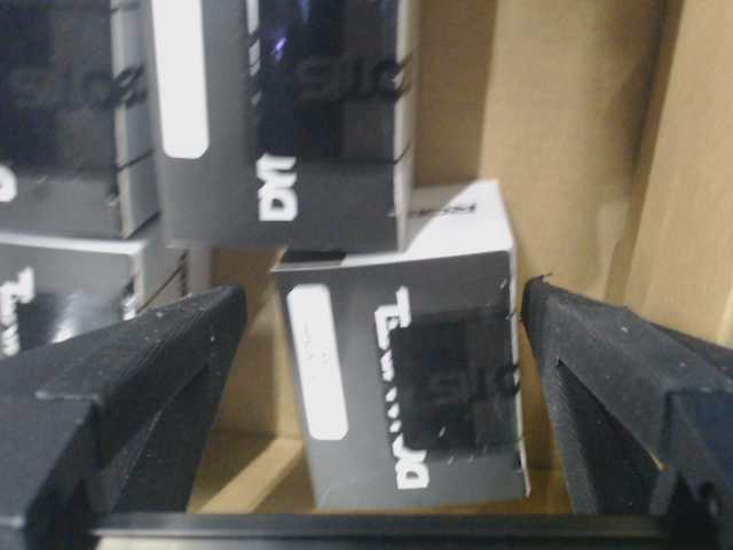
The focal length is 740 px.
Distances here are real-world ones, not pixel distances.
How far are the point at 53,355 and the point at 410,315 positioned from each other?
71mm

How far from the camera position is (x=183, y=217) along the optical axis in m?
0.148

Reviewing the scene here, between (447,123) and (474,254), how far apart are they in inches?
2.03

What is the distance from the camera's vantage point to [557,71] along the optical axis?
0.178 metres

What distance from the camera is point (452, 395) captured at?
160 mm

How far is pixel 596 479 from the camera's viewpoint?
12.1 centimetres

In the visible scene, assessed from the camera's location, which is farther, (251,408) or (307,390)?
(251,408)

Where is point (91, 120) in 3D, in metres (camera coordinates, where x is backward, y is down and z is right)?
(-0.140, -0.031, -0.050)

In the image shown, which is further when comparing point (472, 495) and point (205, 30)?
point (472, 495)

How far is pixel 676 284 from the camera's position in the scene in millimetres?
156

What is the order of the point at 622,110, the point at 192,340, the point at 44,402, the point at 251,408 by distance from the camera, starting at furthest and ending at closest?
the point at 251,408, the point at 622,110, the point at 192,340, the point at 44,402

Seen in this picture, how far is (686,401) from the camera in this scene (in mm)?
91

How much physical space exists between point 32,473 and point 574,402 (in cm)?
8.8

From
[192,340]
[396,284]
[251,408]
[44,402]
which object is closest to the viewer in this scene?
[44,402]

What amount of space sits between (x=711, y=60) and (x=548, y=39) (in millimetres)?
43

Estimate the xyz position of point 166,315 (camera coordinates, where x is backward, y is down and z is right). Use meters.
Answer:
(-0.127, 0.005, -0.033)

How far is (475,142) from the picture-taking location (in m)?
0.187

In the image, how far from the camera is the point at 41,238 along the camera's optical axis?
152 millimetres

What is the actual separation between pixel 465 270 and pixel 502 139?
0.053m

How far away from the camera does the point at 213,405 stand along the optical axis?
14.0 cm

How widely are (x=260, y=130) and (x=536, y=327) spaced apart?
0.211 ft

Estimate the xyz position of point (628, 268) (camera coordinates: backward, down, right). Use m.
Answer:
(-0.189, -0.005, 0.066)
